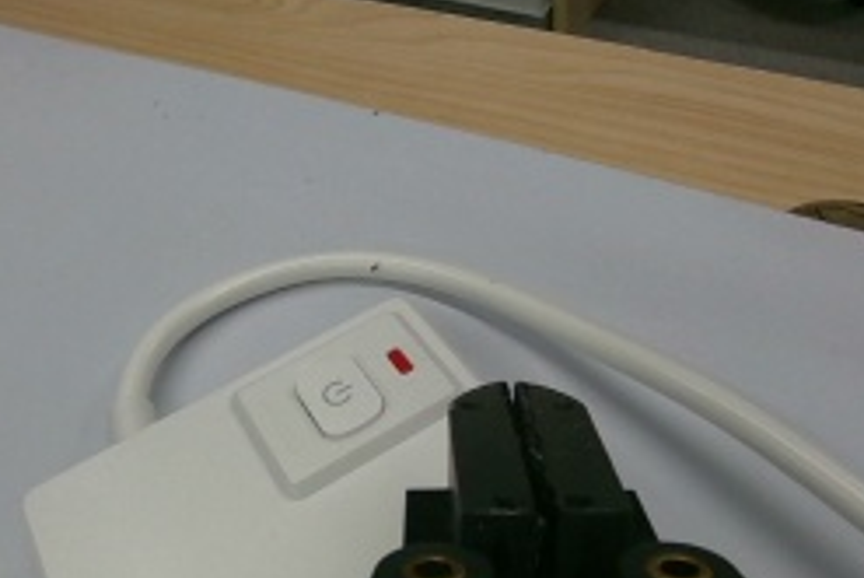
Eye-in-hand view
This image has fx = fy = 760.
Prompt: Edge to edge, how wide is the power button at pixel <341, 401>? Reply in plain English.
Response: Approximately 1.2 centimetres.

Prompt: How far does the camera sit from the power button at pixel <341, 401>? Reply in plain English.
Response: Depth: 14.4 centimetres.

